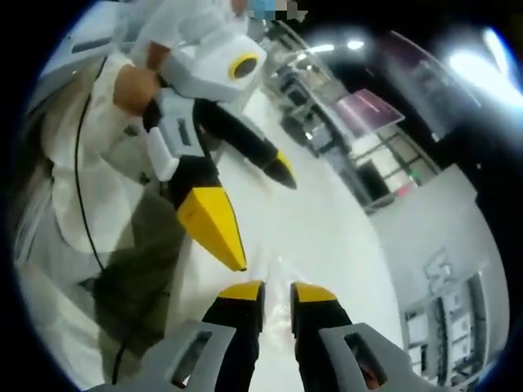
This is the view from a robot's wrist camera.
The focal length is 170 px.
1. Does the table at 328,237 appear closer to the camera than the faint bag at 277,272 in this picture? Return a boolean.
False
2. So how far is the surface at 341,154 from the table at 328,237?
Approximately 2.286m
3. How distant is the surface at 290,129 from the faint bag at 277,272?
Approximately 0.403m
